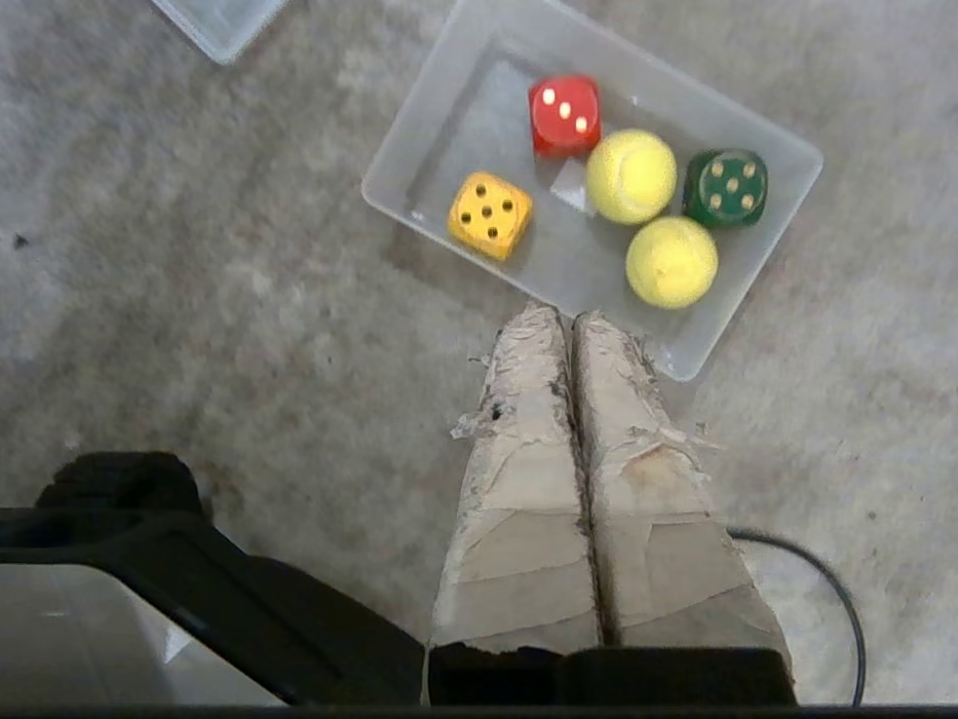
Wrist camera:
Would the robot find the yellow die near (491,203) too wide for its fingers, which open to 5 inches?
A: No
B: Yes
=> A: No
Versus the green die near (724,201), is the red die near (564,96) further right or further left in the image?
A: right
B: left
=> B: left
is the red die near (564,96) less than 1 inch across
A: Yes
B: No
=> B: No
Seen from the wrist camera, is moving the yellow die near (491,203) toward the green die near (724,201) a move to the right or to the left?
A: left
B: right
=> B: right
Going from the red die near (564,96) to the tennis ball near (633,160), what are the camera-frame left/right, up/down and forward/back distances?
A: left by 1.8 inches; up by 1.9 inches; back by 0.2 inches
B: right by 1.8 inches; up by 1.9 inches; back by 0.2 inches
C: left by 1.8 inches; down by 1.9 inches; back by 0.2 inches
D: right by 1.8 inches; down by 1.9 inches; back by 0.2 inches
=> D: right by 1.8 inches; down by 1.9 inches; back by 0.2 inches
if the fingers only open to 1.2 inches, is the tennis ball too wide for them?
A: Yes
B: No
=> A: Yes
